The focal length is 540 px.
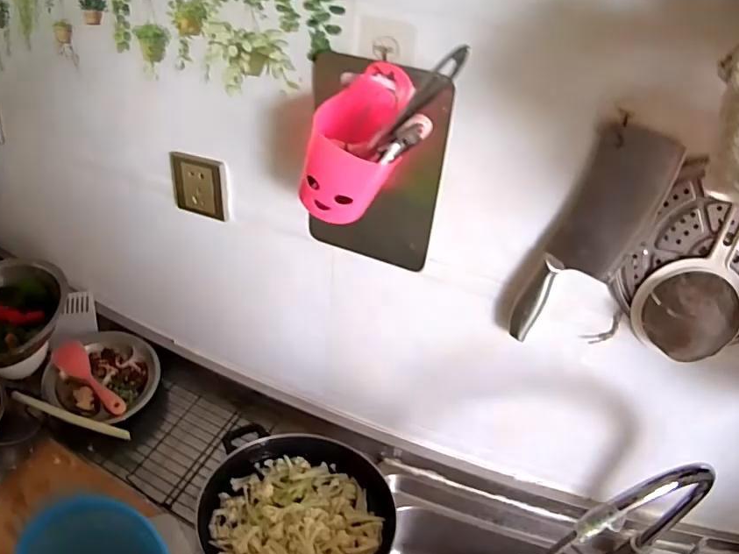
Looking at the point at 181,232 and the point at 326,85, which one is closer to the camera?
the point at 326,85

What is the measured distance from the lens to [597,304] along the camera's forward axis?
0.566 m

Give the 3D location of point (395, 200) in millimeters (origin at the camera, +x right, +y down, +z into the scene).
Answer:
(28, -82, 578)

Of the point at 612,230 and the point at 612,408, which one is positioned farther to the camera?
the point at 612,408

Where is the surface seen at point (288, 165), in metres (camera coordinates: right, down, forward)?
(-0.095, -0.129, 0.617)

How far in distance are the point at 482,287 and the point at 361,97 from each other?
262mm

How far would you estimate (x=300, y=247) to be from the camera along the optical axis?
0.681 meters

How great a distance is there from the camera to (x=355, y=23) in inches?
19.26

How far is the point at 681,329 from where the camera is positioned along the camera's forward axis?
0.488 metres

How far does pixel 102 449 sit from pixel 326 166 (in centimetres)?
60.4

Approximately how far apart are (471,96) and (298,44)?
188mm

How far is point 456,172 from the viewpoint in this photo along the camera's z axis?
0.544m

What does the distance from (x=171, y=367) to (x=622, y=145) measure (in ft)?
2.600

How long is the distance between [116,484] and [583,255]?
70.9 centimetres

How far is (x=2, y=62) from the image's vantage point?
27.80 inches

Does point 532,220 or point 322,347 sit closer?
point 532,220

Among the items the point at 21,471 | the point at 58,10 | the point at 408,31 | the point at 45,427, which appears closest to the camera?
the point at 408,31

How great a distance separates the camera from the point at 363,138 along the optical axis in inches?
19.87

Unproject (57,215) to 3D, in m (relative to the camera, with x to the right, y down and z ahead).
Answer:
(-0.562, -0.104, 0.851)

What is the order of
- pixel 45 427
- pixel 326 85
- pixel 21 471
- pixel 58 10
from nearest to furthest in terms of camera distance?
pixel 326 85
pixel 58 10
pixel 21 471
pixel 45 427

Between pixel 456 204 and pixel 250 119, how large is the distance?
25.5 centimetres

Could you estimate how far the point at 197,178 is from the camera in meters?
0.665

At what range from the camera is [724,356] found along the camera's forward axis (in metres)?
0.524
